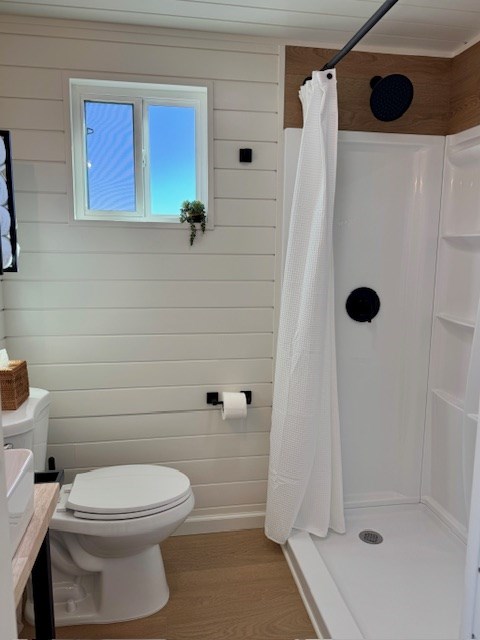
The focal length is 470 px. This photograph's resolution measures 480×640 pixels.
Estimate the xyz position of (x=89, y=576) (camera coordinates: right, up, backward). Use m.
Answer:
(-0.62, -1.06, -1.92)

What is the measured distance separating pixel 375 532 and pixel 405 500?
345mm

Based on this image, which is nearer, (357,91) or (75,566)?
(75,566)

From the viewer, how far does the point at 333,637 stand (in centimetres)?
165

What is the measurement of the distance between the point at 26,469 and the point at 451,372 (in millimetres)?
2033

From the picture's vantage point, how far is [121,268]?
2178 millimetres

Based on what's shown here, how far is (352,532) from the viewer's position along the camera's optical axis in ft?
7.54

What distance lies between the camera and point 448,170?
2.33 meters

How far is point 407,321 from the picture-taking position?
2.44 metres

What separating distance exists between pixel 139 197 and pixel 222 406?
1.10 m

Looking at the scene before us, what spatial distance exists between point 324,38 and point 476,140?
2.74 feet

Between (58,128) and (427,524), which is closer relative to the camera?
(58,128)

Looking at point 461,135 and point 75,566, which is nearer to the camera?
point 75,566

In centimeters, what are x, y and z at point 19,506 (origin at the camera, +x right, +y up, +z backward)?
(-47, -40, -99)

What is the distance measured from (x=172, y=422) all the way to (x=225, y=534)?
2.18ft

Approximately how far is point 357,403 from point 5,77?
87.6 inches

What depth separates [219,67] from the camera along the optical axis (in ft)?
6.93

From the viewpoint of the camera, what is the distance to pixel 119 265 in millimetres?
2174

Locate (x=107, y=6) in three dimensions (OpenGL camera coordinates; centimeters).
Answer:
(-53, 124, -185)

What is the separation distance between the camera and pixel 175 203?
7.57 ft

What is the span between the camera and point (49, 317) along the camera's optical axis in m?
2.15
